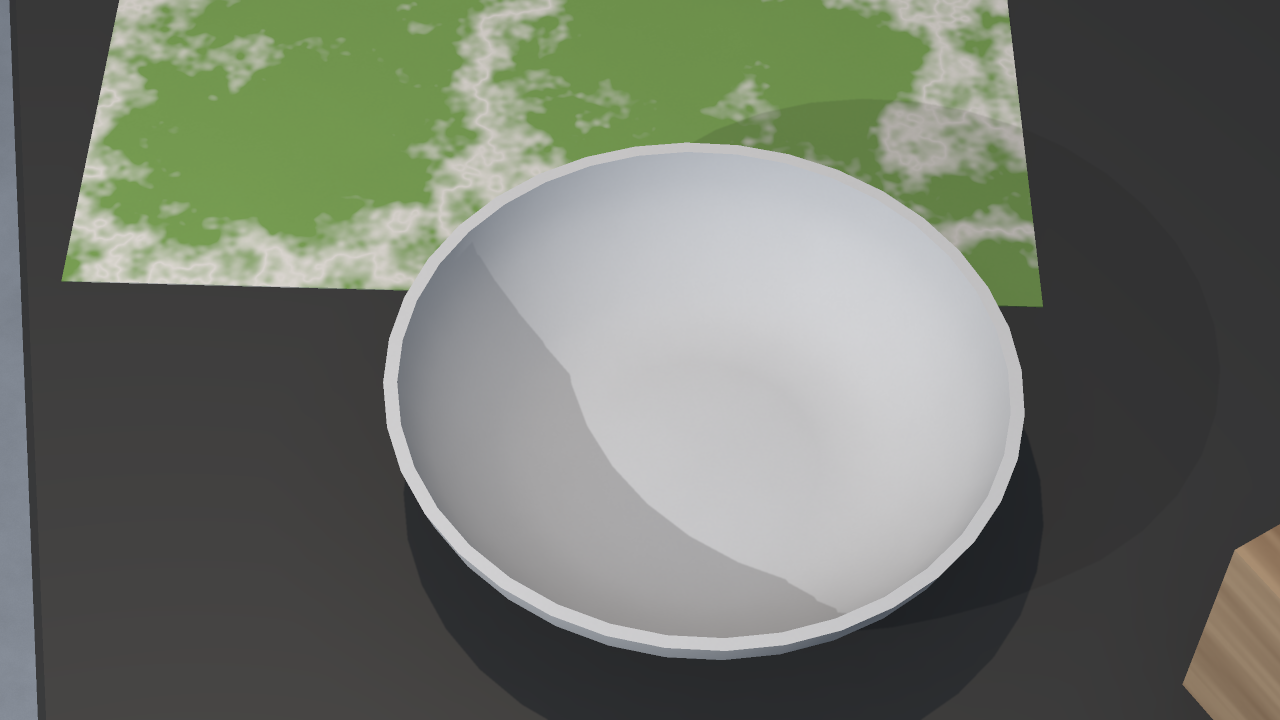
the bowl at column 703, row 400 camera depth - 57 cm
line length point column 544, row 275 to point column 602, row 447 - 4 cm
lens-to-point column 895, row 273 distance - 57 cm
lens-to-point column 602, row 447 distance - 56 cm
